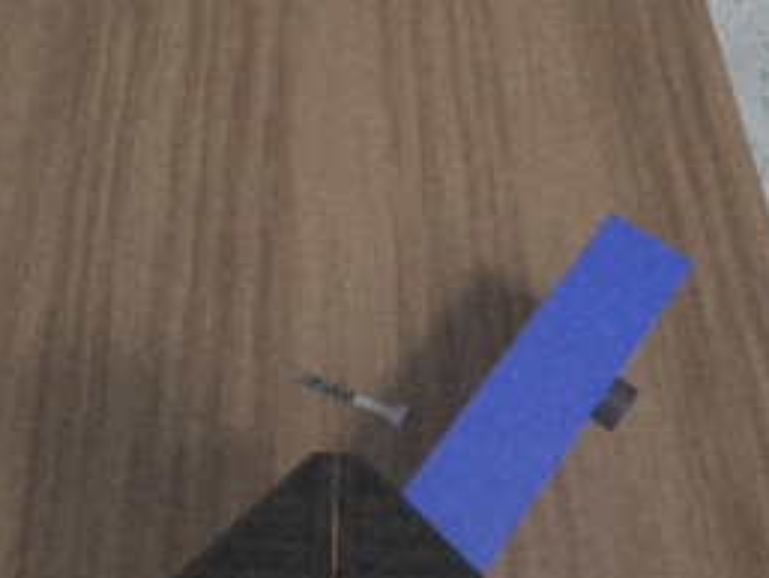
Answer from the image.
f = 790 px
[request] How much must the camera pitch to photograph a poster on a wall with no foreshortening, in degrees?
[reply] 68 degrees
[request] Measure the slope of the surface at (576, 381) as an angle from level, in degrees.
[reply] 0 degrees
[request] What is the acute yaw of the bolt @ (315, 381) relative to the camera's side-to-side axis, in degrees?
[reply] 21 degrees
